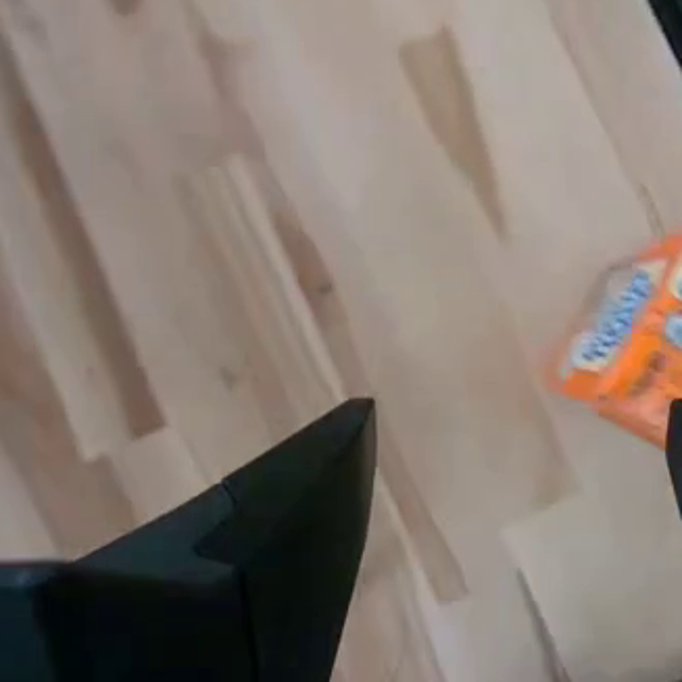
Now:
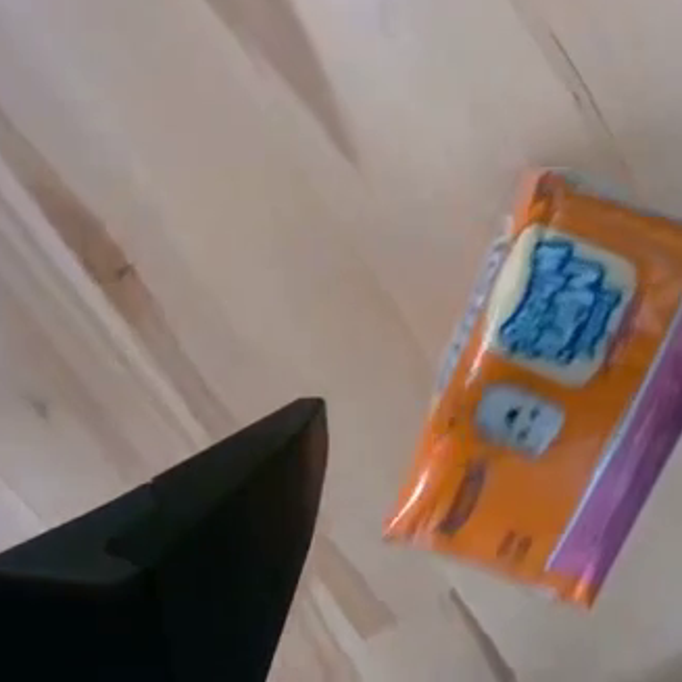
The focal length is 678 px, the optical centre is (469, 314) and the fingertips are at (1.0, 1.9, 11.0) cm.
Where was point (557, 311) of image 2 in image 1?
out of view
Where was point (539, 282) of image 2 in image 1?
out of view
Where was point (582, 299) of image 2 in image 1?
out of view
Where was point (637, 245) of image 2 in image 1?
out of view
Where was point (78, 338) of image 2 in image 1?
[277, 330]
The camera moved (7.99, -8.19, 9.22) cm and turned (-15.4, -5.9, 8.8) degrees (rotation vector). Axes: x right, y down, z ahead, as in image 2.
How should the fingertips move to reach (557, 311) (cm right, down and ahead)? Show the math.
Match in image 1: out of view, so can't triangulate
Depth: about 11.0 cm
Right of the camera = (x - centre x) * depth / focal length = (557 - 469) * 11.0 / 678 = 1.4 cm
Down from the camera = (y - centre y) * depth / focal length = (311 - 314) * 11.0 / 678 = 0.0 cm
From the fingertips = (right, down, depth) - fingertips = (1.4, 0.0, 11.0) - (1.0, 1.9, 11.0) = (0.4, -1.9, 0.0) cm
Between the fingers? no
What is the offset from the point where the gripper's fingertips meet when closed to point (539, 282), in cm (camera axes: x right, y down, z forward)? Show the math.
Match in image 1: out of view, so can't triangulate
Depth: about 11.0 cm
Right of the camera = (x - centre x) * depth / focal length = (539 - 469) * 11.0 / 678 = 1.1 cm
Down from the camera = (y - centre y) * depth / focal length = (282 - 314) * 11.0 / 678 = -0.5 cm
From the fingertips = (right, down, depth) - fingertips = (1.1, -0.5, 11.0) - (1.0, 1.9, 11.0) = (0.1, -2.4, 0.0) cm
Between the fingers? no
